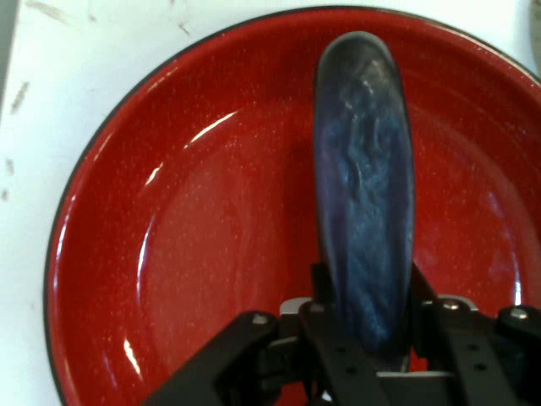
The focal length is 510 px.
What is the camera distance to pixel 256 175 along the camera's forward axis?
10.06 inches

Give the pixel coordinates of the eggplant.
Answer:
(364, 178)

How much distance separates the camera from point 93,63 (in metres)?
0.283

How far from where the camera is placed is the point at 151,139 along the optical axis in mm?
247

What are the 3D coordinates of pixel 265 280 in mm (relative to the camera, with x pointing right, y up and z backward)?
(-3, -37, -245)

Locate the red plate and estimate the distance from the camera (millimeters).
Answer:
(169, 254), 252 millimeters

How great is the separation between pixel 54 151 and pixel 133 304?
0.311 ft

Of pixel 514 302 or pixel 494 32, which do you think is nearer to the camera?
pixel 514 302

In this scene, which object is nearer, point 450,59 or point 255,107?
point 450,59

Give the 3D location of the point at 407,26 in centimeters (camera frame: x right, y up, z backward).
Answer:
(6.0, 7.7, -22.6)

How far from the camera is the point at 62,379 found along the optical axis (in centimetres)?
21.3

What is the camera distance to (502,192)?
0.779ft

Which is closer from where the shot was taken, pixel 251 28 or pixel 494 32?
pixel 251 28

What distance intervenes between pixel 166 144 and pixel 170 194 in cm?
2.5

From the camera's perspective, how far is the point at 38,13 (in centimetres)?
29.3

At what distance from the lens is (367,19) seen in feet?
0.745

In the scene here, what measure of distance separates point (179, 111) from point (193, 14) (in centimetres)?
6.9

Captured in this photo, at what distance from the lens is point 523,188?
0.232 metres

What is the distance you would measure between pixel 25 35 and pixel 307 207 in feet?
0.617
